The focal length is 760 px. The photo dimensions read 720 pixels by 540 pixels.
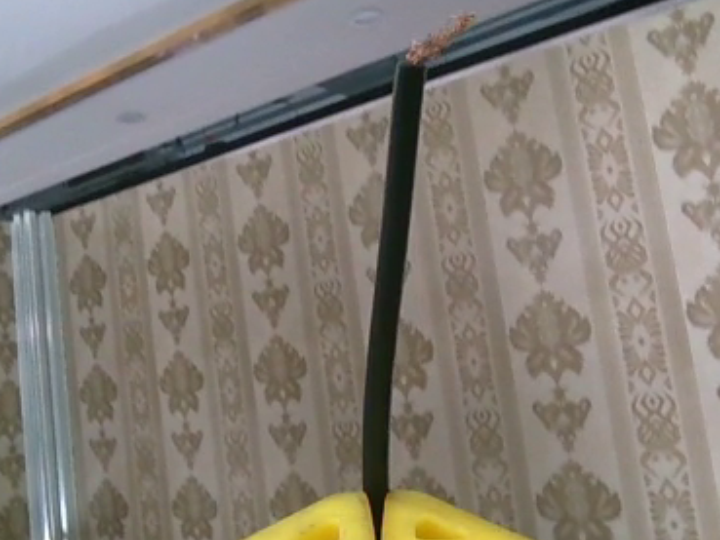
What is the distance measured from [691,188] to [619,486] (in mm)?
231

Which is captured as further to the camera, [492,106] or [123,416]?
[123,416]

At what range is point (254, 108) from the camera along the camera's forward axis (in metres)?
3.617

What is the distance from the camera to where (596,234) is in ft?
1.949

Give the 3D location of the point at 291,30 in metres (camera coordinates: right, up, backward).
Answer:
(-0.257, 0.905, -2.840)

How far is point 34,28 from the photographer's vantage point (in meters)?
2.688

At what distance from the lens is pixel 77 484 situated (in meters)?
0.933

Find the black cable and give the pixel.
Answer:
[385,283]

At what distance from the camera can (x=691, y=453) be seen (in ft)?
1.816

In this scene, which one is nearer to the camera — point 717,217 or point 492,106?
point 717,217

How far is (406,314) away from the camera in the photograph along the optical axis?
0.688 meters

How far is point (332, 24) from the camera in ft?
9.258

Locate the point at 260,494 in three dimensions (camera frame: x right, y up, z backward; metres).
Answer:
(-0.100, -0.226, -0.778)

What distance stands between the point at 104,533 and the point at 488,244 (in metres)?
0.590

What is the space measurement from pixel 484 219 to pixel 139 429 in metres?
0.483

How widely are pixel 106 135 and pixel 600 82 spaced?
3.476 metres

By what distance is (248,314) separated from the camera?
2.591 feet

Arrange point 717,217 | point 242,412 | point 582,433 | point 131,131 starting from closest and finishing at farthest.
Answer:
point 717,217
point 582,433
point 242,412
point 131,131
